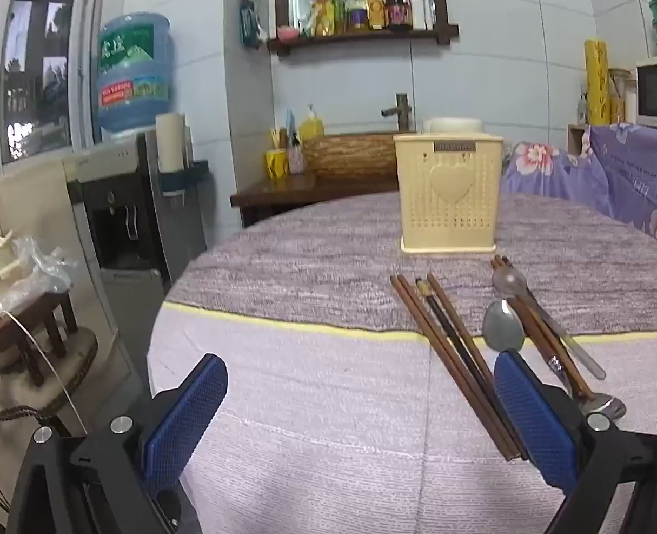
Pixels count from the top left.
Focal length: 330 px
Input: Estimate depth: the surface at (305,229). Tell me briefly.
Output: Roughly 0.579 m from the viewpoint.
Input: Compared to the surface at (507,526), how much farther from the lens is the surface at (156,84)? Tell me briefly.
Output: The surface at (156,84) is 0.714 m farther back.
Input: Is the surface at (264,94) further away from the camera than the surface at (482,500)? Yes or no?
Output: yes
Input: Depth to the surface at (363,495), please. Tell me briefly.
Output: The camera is 0.148 m from the surface at (363,495).
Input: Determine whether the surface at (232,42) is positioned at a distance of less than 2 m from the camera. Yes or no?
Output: yes
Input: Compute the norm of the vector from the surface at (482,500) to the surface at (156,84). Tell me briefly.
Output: About 1.162 m apart.
